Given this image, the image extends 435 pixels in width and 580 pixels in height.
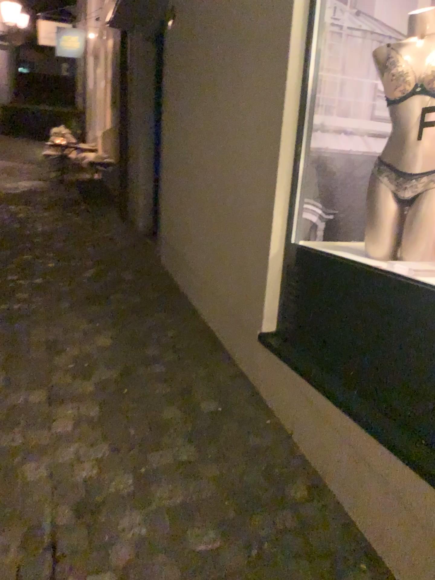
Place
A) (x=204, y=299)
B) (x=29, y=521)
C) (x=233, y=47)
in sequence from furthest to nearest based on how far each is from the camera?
1. (x=204, y=299)
2. (x=233, y=47)
3. (x=29, y=521)

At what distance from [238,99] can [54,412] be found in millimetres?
1850

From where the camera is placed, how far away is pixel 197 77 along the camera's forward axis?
3.30 meters

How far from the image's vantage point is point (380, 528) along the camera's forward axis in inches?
60.2

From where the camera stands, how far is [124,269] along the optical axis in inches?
168

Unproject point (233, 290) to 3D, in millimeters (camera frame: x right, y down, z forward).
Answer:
(93, 35, 2678)

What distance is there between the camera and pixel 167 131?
410 centimetres

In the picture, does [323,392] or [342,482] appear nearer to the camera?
[342,482]

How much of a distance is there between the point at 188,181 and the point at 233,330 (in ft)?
4.36

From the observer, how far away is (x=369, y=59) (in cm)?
227

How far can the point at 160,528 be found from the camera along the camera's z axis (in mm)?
1611

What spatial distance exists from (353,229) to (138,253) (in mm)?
2717

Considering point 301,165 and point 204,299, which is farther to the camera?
point 204,299

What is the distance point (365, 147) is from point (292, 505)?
1.66 metres

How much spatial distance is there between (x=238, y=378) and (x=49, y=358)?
1.05 metres

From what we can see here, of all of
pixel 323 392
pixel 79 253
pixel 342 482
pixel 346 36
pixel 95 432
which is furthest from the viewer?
pixel 79 253

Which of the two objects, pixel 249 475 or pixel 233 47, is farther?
pixel 233 47

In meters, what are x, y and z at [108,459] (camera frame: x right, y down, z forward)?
(-0.43, 0.70, 1.91)

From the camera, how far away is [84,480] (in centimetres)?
180

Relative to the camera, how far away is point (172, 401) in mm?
2363

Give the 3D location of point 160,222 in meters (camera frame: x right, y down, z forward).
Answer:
(-0.52, -0.58, 4.51)

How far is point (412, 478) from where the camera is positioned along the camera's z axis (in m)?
1.40

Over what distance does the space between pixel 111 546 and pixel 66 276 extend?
276cm
